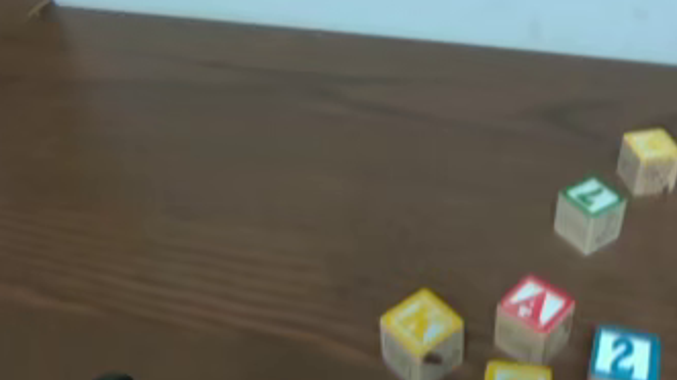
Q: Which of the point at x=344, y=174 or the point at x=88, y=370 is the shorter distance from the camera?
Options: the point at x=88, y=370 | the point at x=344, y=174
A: the point at x=88, y=370
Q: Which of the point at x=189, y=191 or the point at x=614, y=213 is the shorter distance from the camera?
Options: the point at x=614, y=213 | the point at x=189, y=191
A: the point at x=614, y=213
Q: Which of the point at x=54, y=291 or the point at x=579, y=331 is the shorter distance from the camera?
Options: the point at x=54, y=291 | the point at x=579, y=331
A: the point at x=579, y=331
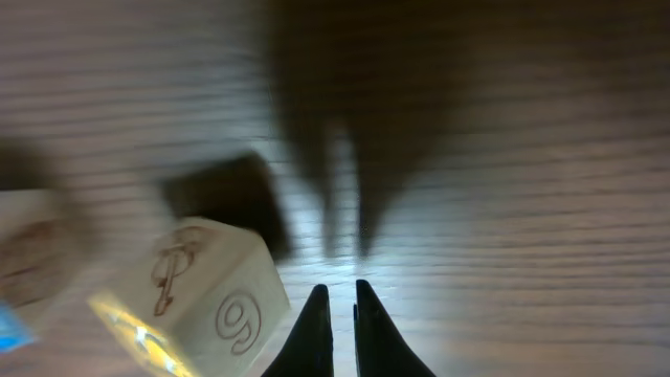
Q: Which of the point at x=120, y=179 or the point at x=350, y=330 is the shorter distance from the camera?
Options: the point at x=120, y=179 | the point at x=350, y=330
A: the point at x=120, y=179
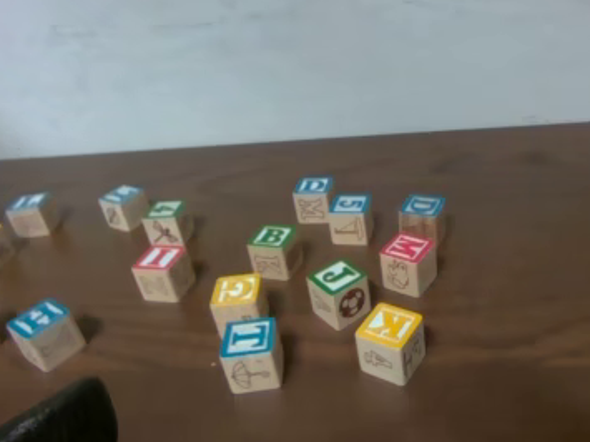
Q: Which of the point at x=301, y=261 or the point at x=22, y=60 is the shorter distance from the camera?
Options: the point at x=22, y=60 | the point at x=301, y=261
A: the point at x=301, y=261
